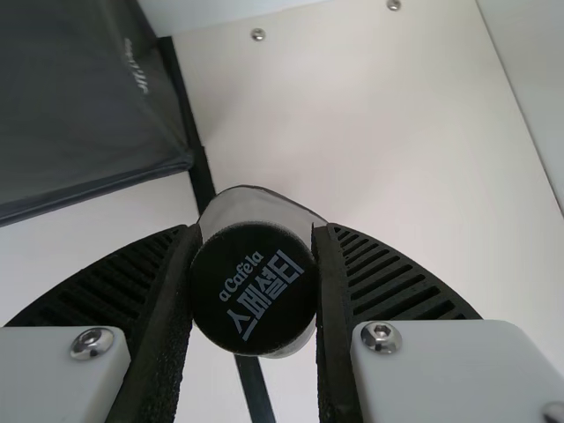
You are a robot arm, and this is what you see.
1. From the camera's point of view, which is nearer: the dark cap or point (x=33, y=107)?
The dark cap.
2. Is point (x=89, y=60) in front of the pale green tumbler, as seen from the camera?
No pale green tumbler in this image.
